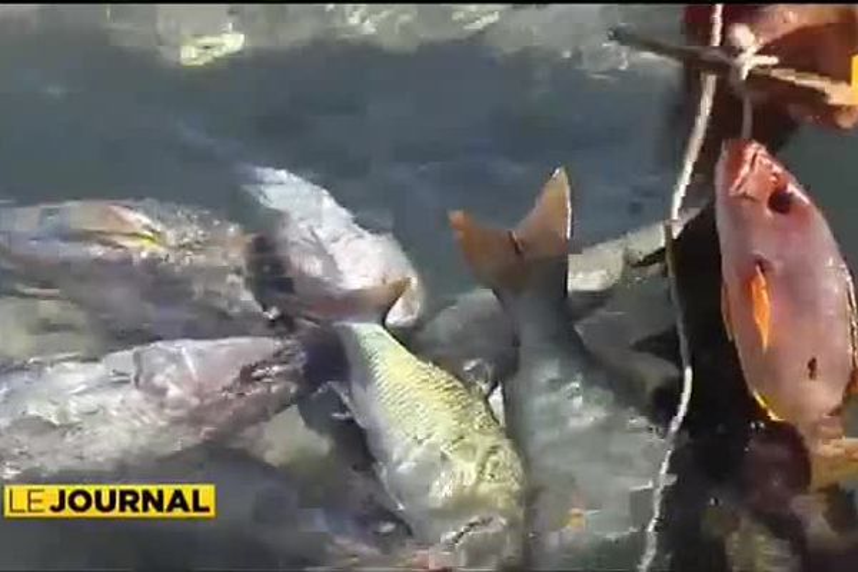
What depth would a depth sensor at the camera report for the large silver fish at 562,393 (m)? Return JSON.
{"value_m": 2.51}

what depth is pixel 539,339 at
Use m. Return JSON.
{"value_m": 2.50}

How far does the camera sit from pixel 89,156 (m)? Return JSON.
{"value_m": 2.41}

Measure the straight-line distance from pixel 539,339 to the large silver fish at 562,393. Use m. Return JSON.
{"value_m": 0.06}

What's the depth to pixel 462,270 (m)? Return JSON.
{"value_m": 2.48}

